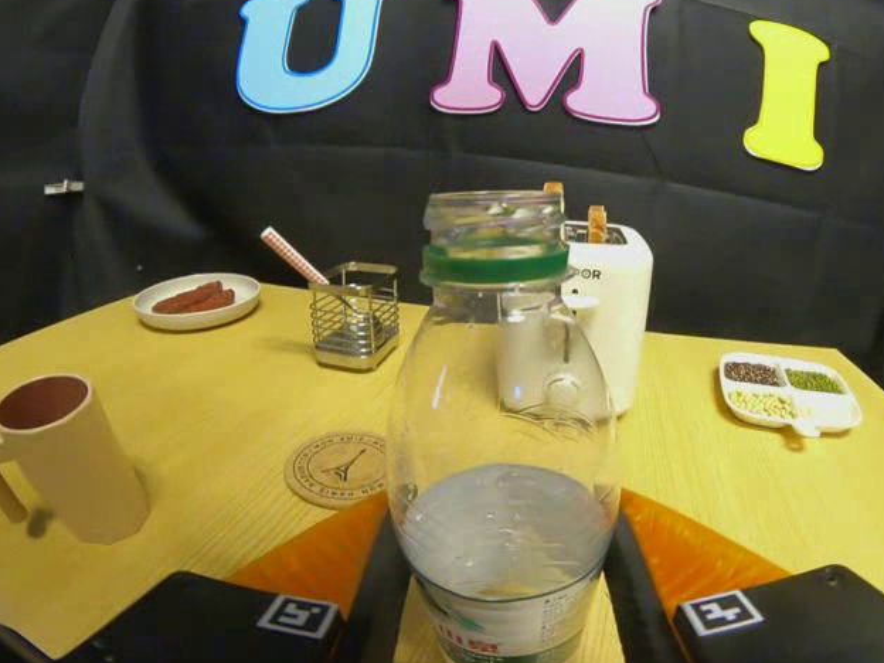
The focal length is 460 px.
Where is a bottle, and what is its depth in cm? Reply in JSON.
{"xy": [500, 417], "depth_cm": 9.0}
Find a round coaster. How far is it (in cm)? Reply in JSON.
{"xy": [330, 471], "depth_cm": 25.9}
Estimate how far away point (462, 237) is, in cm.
8.7
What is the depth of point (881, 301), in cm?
64.3
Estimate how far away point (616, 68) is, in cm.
59.4
